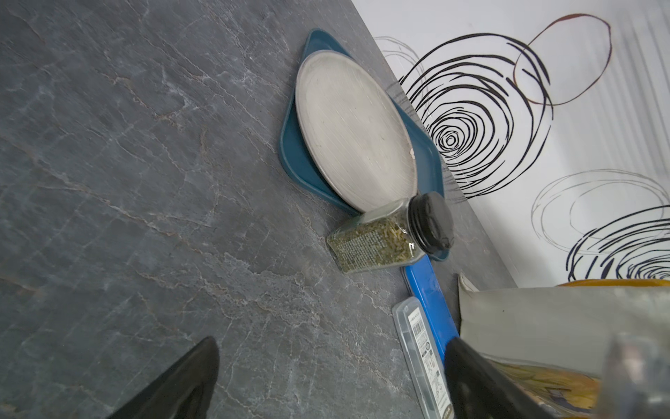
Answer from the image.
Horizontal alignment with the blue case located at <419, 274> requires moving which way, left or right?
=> Right
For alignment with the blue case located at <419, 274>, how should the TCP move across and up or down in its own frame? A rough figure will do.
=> 11 centimetres right, 11 centimetres down
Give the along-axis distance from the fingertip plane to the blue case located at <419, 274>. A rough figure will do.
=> 17 centimetres
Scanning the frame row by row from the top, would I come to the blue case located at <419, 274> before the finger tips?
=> Yes
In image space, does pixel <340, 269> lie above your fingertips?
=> Yes
